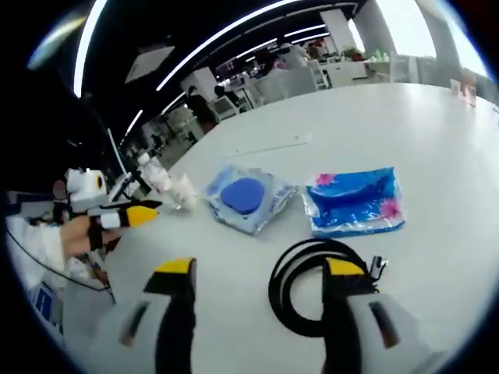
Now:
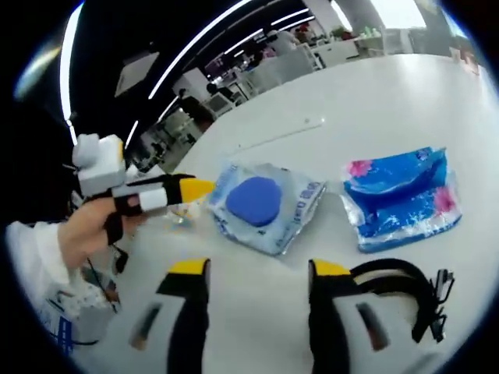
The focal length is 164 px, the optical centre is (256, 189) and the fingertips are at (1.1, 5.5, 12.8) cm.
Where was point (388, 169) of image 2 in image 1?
[347, 181]
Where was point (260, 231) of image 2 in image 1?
[244, 217]
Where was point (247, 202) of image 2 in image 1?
[237, 196]
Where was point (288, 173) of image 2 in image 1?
[271, 177]
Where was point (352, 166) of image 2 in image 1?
[319, 177]
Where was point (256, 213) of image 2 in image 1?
[242, 204]
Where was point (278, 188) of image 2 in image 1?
[263, 187]
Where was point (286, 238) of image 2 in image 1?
[261, 222]
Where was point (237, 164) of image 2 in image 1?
[233, 166]
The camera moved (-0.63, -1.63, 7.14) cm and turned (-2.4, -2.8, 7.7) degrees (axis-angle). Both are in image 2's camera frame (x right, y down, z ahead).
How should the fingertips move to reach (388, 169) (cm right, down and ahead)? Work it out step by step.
Match in image 1: (347, 181)
Lens distortion: too large to triangulate
Depth ≈ 13.9 cm
Right of the camera ≈ 14.8 cm
Down from the camera ≈ -2.2 cm
From the fingertips = (right, down, depth) - fingertips = (14.8, -2.2, 13.9) - (1.1, 5.5, 12.8) = (13.7, -7.7, 1.1) cm
Between the fingers? no
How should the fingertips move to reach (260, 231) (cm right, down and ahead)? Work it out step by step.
Match in image 1: (244, 217)
Lens distortion: small
Without the rotation = (244, 217) rotated by (2.4, 2.8, -7.7) degrees = (255, 211)
Shift in y = 211 - 231 = -20 px
Pixels from centre = 211 - 189 = 22 px
Depth = (focal length × move down - pixels from centre × move ahead) / shift = (164 × (-1.63) - 22 × 7.14) / (-20) = (-267.32 - 157.08) / (-20) = -424.4 / (-20) = 21.2 cm
Right of the camera ≈ 0.4 cm
Down from the camera ≈ 5.6 cm
From the fingertips = (right, down, depth) - fingertips = (0.4, 5.6, 21.2) - (1.1, 5.5, 12.8) = (-0.7, 0.1, 8.4) cm
Between the fingers? no
